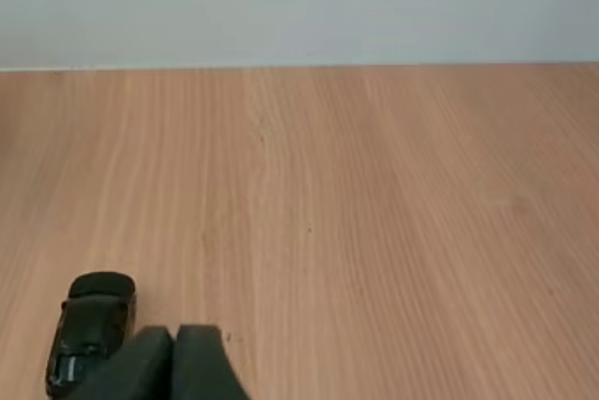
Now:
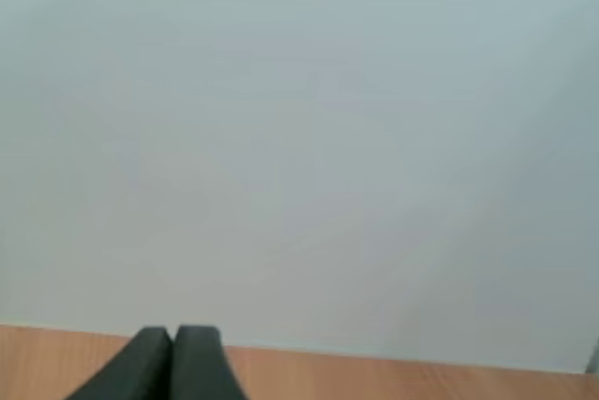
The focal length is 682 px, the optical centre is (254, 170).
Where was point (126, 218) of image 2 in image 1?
out of view
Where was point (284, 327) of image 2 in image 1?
[404, 36]
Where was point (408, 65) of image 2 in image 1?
out of view
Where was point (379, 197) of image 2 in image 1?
out of view
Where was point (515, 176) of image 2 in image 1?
out of view
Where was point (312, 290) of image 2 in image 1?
out of view
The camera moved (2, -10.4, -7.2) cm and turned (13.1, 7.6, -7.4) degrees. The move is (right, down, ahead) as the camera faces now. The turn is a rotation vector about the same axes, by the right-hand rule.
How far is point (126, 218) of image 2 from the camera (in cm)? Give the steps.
Same point in image 1: out of view, so can't triangulate
Depth by eye ≈ 51.9 cm
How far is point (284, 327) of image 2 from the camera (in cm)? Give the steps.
Same point in image 1: (404, 36)
Lens distortion: small
Without the rotation = (404, 36) rotated by (-13.1, -7.6, 7.4) degrees = (315, 208)
Shift in y = 208 − 327 = -119 px
Pixels from centre = 208 − 170 = 38 px
Depth = (focal length × move down − pixels from centre × move ahead) ÷ shift = (682 × (-10.4) − 38 × (-7.2)) ÷ (-119) = (-7092.8 − (-273.6)) ÷ (-119) = -6819.2 ÷ (-119) = 57.3 cm
